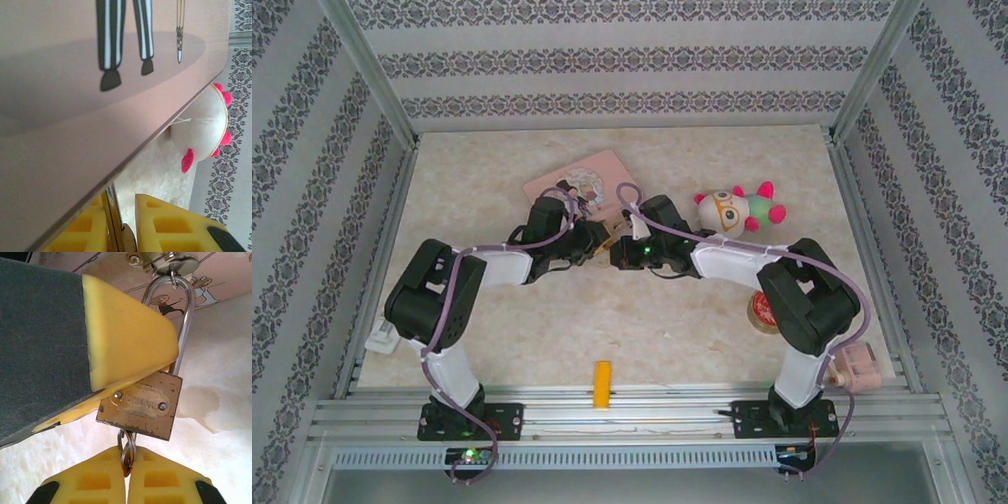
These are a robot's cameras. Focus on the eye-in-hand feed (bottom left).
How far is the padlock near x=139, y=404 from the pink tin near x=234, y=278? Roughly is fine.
~91 millimetres
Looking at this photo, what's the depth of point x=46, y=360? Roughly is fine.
~59 millimetres
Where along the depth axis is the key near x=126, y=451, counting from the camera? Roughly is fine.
~83 millimetres
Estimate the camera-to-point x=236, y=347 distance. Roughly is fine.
~132 millimetres
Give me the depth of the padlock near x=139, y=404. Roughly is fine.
~79 millimetres
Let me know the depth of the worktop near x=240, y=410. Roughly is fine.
~127 millimetres
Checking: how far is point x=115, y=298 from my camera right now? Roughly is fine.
~63 millimetres
